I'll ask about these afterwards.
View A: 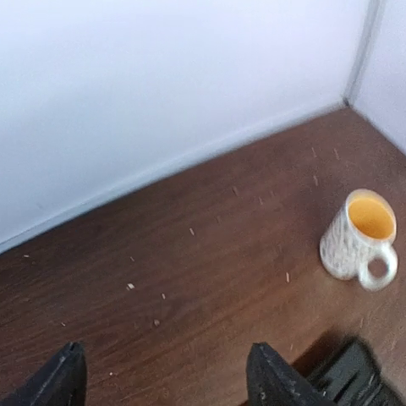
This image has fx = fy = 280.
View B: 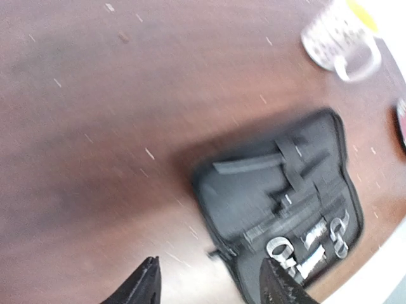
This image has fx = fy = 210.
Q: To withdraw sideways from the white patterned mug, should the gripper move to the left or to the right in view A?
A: Left
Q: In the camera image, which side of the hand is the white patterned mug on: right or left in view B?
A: Right
